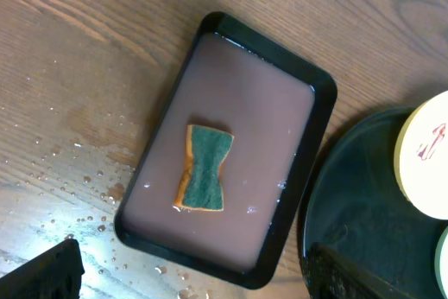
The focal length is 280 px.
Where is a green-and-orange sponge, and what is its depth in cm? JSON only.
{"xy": [205, 168], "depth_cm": 31.0}
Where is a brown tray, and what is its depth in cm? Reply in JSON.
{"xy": [308, 86], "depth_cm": 37.0}
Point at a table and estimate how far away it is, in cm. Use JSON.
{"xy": [20, 104], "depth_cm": 29.2}
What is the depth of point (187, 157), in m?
0.31
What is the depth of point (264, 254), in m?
0.34
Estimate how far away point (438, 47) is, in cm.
43.0
